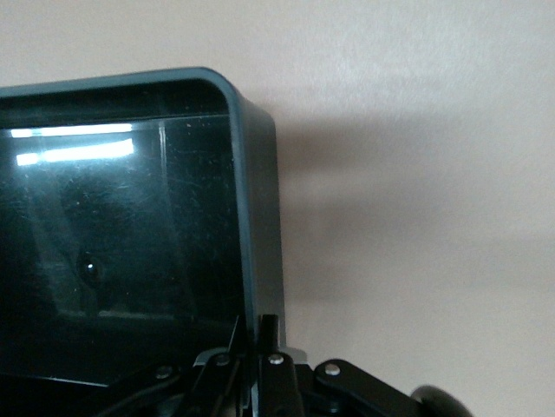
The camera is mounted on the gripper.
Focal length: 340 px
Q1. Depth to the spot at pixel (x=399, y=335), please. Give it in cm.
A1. 22.7 centimetres

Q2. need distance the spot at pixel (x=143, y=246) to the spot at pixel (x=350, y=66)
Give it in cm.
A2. 18.1 centimetres

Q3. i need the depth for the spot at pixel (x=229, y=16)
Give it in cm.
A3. 19.1 centimetres

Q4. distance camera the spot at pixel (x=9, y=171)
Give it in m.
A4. 0.242 metres

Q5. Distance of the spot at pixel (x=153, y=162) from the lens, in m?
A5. 0.219 metres

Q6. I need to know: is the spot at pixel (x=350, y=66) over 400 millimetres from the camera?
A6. no

